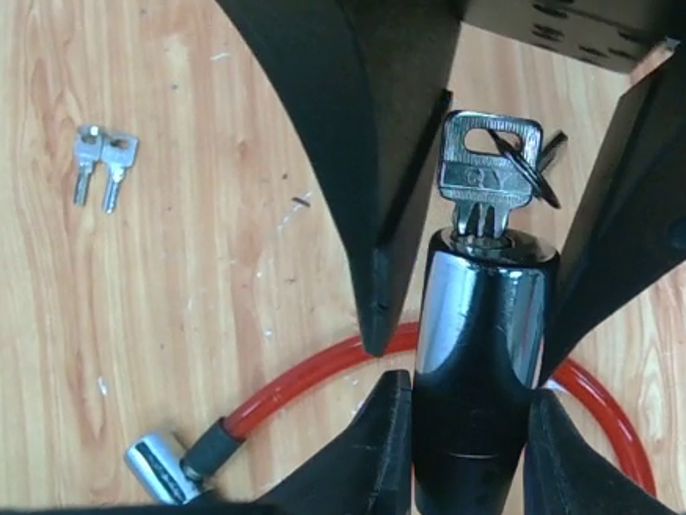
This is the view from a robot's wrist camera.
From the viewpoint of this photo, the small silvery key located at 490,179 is 12.1 centimeters away.
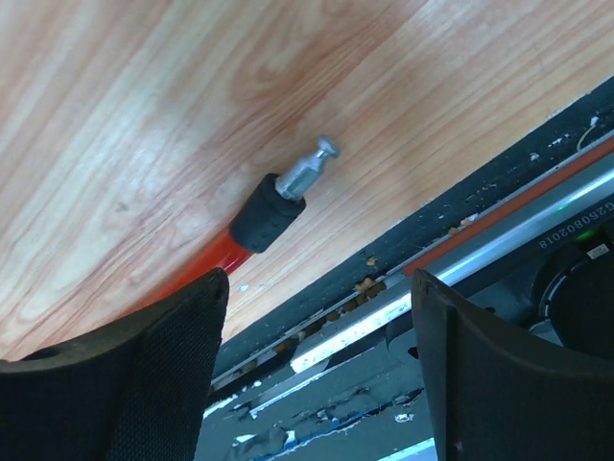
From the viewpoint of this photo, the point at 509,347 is 7.8 centimeters away.
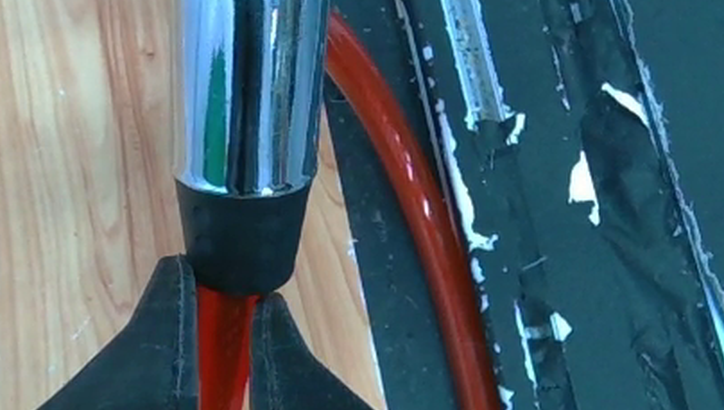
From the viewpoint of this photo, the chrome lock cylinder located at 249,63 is 11.1 centimeters away.
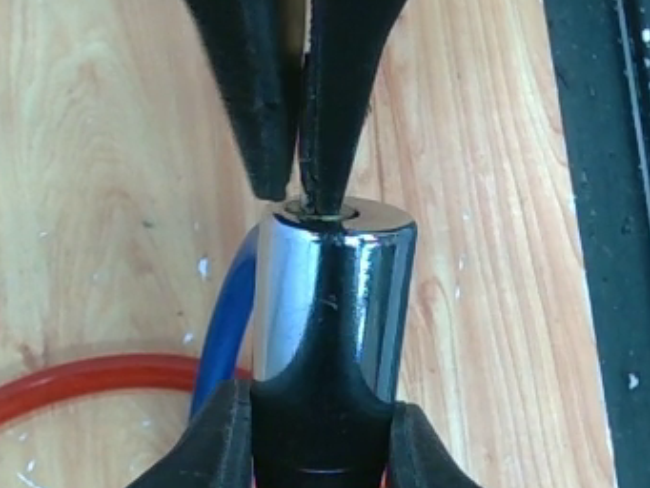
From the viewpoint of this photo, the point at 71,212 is 30.7 centimeters away.
